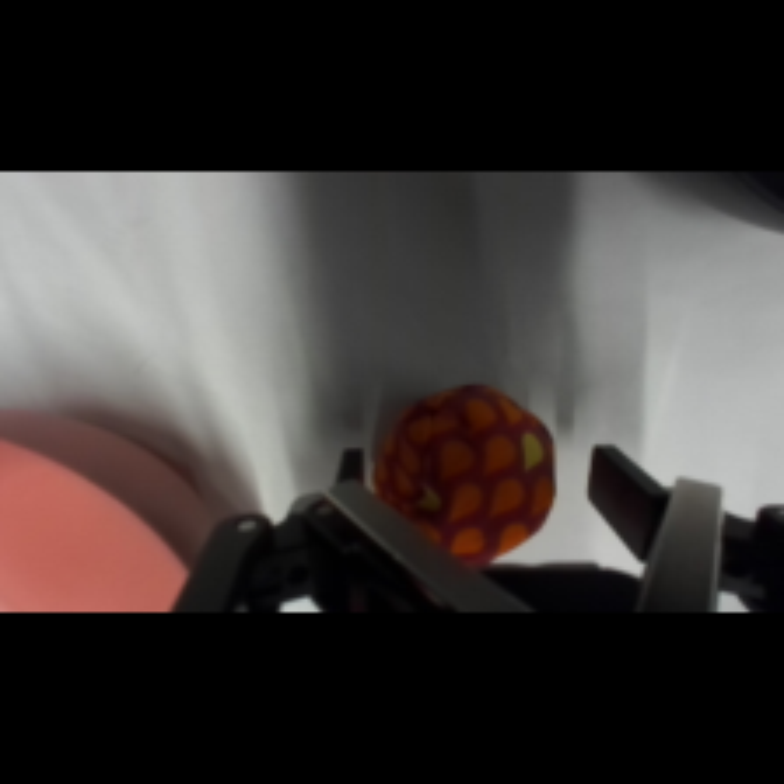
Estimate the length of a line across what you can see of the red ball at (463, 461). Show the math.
True size ≈ 5.8 cm
Endpoints: (403, 413), (540, 523)
Apparent size = √((540 - 403)² + (523 - 413)²) = 176 px
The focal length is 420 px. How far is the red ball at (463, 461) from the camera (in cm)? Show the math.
Distance = focal length × true size / apparent size = 420 × 5.8 / 176 = 13.8 cm
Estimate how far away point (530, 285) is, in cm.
16.5
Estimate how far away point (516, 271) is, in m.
0.163
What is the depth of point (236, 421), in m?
0.176
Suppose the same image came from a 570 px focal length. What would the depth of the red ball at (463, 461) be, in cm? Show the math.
Distance = focal length × true size / apparent size = 570 × 5.8 / 176 = 18.8 cm
